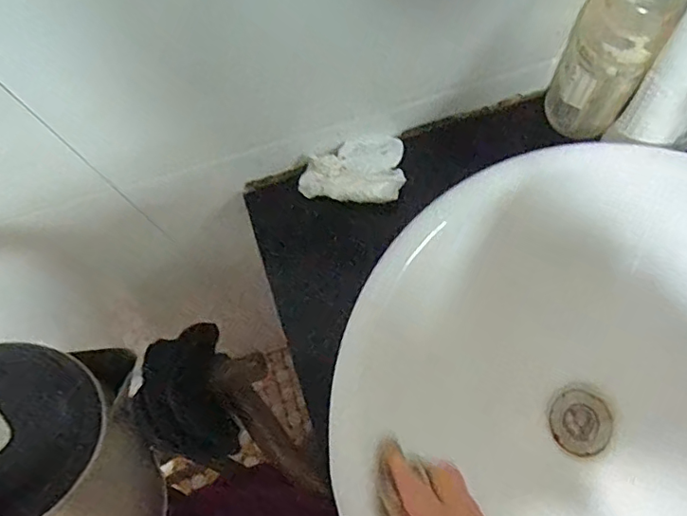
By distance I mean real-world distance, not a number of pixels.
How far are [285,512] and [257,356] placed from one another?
339 mm

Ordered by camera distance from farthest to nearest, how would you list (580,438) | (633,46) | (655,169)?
(580,438)
(655,169)
(633,46)

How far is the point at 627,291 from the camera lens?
1.659 feet

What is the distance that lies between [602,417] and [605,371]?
4.5 cm

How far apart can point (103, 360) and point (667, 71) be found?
42.1 centimetres

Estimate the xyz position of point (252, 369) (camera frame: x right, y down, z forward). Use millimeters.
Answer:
(-113, 139, 679)

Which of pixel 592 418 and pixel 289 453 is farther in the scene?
pixel 289 453

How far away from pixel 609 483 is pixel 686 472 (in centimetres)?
6.7

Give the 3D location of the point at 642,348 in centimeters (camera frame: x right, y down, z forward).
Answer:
(29.2, 8.9, 50.6)

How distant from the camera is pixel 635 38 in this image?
1.259 feet

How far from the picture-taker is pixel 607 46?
395 millimetres

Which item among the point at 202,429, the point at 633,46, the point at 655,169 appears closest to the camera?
the point at 633,46

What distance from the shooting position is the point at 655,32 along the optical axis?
378mm

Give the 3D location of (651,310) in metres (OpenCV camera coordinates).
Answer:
(0.298, 0.051, 0.501)

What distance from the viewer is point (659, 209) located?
0.473 metres

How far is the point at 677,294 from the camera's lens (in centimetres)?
49.0

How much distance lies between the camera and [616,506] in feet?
1.579

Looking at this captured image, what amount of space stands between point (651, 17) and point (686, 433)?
1.202 feet

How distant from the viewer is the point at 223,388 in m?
0.675

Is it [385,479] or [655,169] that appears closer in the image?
[385,479]

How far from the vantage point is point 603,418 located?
20.10 inches

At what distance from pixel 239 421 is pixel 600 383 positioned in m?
0.430

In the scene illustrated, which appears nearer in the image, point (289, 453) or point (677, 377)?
point (677, 377)
